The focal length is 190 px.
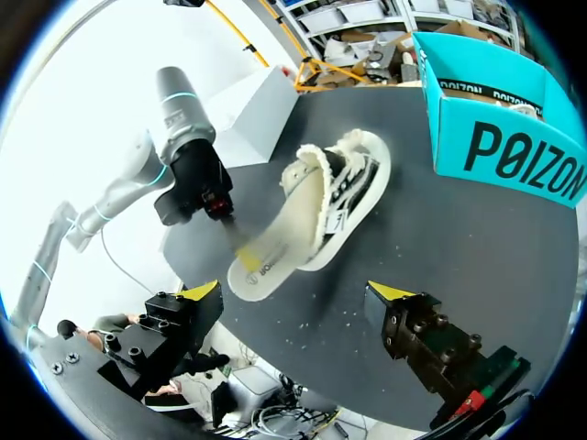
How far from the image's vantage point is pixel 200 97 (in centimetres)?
133.2

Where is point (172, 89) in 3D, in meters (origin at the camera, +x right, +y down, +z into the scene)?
(-0.189, -0.199, 0.206)

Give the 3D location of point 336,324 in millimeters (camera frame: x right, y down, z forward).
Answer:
(60, 156, 251)

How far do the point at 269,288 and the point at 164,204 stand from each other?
0.174 meters

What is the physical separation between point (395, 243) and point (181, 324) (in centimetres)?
27.4

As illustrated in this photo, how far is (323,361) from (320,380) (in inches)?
1.45

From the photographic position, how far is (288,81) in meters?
0.501

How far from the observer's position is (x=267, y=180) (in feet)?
1.482

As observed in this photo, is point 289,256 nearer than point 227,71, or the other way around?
point 289,256

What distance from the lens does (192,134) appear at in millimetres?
219

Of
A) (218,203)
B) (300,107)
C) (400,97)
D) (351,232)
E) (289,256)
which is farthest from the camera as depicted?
(300,107)

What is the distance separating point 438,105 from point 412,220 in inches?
6.68

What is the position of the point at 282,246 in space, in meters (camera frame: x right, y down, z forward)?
(-0.016, 0.036, 0.249)

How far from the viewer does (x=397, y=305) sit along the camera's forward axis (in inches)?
2.77

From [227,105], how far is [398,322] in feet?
2.766

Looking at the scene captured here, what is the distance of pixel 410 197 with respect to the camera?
0.877 feet

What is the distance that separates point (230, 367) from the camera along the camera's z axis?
3.460 feet

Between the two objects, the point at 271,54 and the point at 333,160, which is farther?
the point at 271,54

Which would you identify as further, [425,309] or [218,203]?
[218,203]

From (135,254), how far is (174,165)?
5.074 ft

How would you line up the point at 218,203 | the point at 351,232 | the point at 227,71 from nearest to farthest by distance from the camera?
the point at 218,203 → the point at 351,232 → the point at 227,71

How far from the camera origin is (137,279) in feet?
3.906

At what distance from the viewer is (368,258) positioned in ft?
0.882
